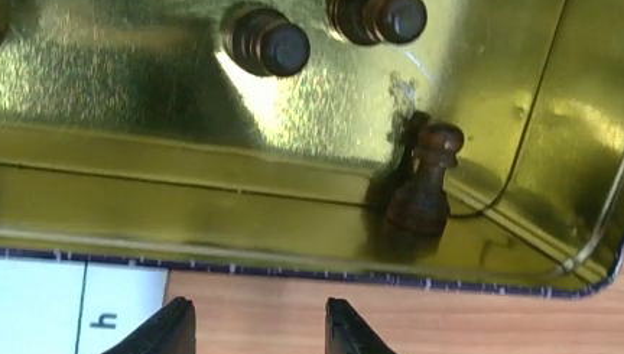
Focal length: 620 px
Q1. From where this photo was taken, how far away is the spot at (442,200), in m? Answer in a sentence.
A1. The estimated depth of the spot at (442,200) from the camera is 0.157 m.

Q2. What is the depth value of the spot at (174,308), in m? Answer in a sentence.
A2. In camera coordinates, the spot at (174,308) has a depth of 0.129 m.

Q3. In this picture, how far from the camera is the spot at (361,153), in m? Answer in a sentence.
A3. From where the picture was taken, the spot at (361,153) is about 0.171 m away.

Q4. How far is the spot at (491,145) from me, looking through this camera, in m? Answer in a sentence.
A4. Along the camera's viewing axis, the spot at (491,145) is 0.177 m out.

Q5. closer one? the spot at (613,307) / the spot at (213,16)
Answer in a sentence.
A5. In the comparison between the spot at (613,307) and the spot at (213,16), the closer to the camera is the spot at (213,16).

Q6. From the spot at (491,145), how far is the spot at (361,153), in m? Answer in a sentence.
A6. The spot at (491,145) and the spot at (361,153) sit about 0.037 m from each other.

